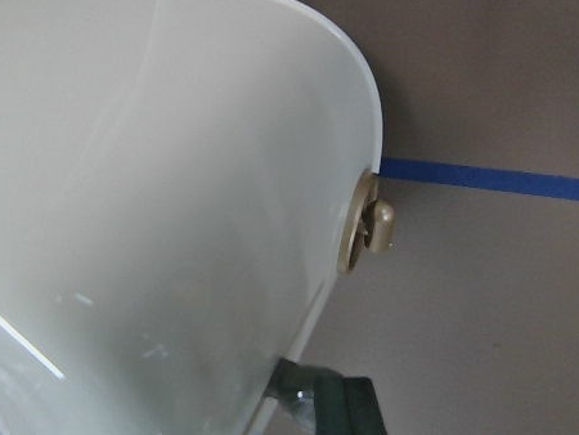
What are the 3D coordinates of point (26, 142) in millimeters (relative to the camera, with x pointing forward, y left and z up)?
(131, 57, 16)

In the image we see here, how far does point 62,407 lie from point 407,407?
0.26 metres

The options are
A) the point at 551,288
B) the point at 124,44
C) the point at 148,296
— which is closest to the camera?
the point at 148,296

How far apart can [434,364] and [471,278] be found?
0.215 ft

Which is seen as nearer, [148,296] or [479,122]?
[148,296]

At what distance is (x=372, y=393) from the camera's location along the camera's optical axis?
0.15 m

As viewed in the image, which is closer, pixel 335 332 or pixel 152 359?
pixel 152 359

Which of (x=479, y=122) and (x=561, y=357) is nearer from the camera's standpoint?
(x=479, y=122)

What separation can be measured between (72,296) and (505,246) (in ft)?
0.64

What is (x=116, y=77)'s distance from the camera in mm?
150

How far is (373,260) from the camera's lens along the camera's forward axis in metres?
0.29

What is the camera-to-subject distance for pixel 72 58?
15.4cm

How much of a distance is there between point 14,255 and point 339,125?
0.340 ft

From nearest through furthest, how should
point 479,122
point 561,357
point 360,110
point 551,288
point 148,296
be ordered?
point 148,296, point 360,110, point 479,122, point 551,288, point 561,357

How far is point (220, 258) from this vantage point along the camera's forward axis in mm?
140

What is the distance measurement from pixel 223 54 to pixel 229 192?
0.04 m

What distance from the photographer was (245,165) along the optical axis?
5.90 inches

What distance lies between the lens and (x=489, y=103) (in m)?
0.22

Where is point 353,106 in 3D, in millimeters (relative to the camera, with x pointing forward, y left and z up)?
(194, -21, 36)

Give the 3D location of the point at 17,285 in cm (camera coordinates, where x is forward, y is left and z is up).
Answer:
(11.2, 5.1, -1.3)

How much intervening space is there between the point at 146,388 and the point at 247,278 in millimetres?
37

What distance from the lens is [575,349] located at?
27.6 cm

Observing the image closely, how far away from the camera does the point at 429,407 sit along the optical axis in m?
0.34
